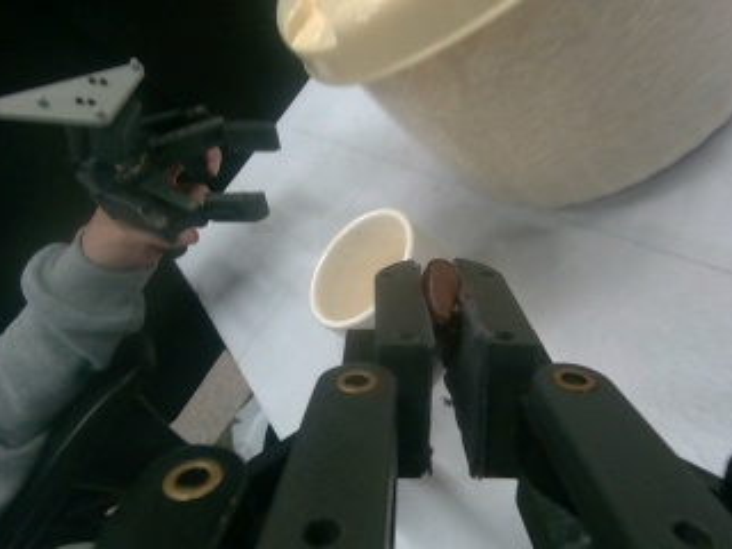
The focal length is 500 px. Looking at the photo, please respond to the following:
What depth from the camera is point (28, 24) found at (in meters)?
0.972

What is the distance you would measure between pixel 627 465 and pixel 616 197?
21.3 cm

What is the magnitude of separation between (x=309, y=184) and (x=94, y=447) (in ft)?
1.073

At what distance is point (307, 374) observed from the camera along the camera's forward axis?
13.16 inches

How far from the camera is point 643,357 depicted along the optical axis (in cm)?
19.3

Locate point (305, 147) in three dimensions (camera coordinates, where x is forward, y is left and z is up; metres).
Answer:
(0.506, 0.060, 0.129)

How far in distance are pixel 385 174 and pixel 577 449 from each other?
344mm

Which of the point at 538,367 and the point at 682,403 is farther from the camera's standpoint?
the point at 682,403

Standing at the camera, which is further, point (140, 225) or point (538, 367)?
point (140, 225)

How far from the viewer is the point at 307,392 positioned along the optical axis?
32.4 centimetres

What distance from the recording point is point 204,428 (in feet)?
4.457

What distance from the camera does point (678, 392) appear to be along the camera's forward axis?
0.179 meters

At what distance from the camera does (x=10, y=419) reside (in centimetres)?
47.0

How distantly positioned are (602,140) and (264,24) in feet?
3.876

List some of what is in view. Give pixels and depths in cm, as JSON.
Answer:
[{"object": "brown handle", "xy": [438, 287], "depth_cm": 10.2}]

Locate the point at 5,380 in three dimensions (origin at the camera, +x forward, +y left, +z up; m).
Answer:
(0.464, 0.326, -0.096)

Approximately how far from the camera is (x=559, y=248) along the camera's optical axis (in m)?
0.245

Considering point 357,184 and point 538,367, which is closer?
point 538,367
